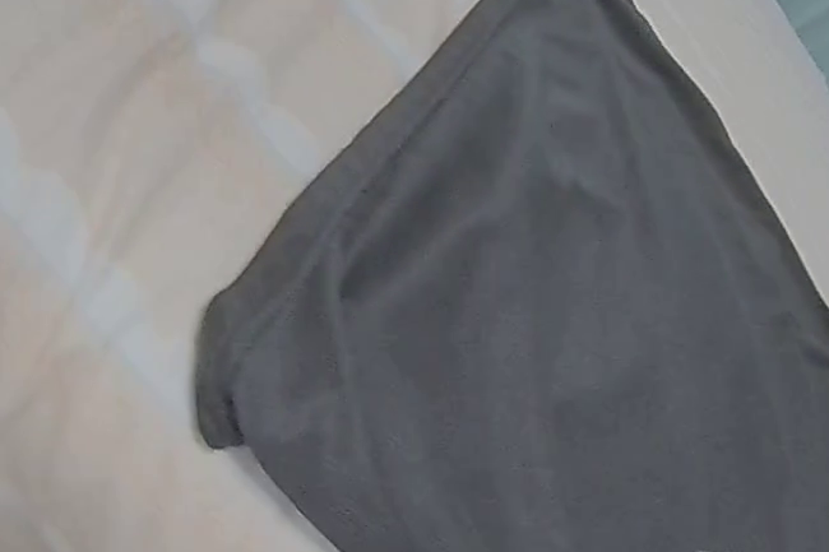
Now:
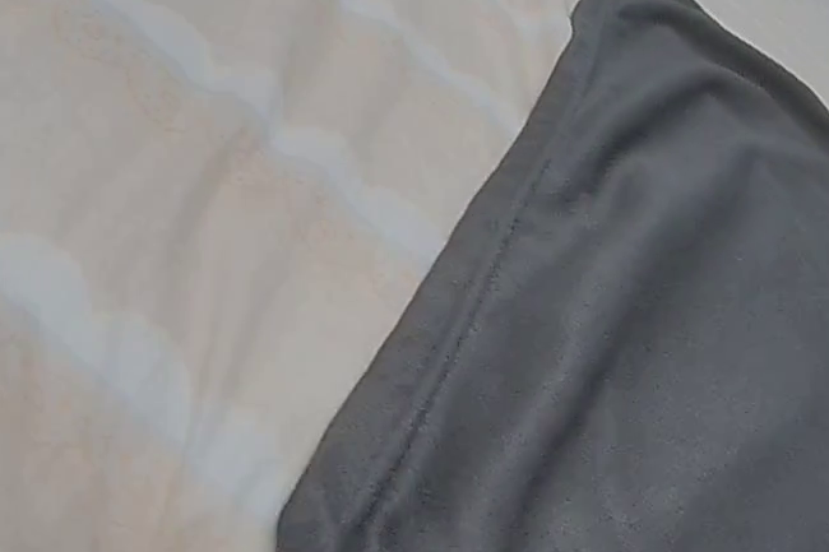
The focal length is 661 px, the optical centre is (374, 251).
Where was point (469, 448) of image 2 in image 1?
[309, 338]
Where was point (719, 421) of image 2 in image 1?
[537, 371]
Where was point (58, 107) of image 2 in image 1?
out of view
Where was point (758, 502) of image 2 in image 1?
[555, 446]
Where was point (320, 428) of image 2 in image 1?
[188, 297]
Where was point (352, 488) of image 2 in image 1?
[204, 349]
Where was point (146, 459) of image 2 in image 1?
[40, 295]
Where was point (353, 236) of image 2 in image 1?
[251, 145]
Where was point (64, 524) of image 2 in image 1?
out of view
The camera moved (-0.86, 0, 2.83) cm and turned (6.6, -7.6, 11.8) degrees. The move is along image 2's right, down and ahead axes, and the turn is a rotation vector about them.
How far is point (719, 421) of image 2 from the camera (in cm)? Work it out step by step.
Same point in image 1: (537, 371)
Lens distortion: too large to triangulate
Depth by eye ≈ 18.4 cm
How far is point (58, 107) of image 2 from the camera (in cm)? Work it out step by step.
Same point in image 1: out of view, so can't triangulate
Depth by eye ≈ 14.8 cm
